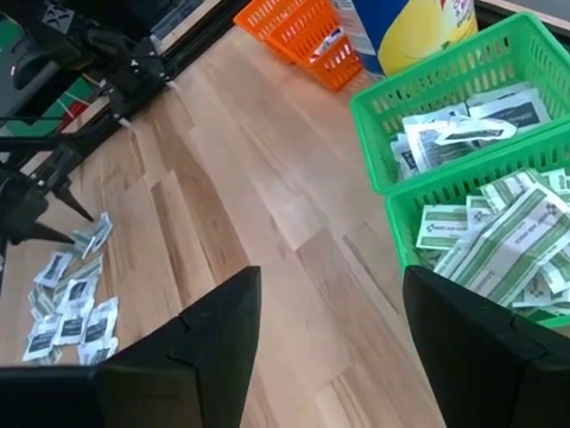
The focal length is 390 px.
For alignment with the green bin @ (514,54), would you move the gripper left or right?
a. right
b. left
a
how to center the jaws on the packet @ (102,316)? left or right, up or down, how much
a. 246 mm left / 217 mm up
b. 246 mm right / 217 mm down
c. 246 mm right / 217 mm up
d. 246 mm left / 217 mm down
d
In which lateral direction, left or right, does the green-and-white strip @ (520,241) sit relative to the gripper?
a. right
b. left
a
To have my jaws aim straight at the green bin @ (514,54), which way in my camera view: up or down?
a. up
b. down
a
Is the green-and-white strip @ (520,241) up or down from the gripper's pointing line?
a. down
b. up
a
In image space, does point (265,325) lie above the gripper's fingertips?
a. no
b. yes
a
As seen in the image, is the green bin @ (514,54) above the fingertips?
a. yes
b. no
a
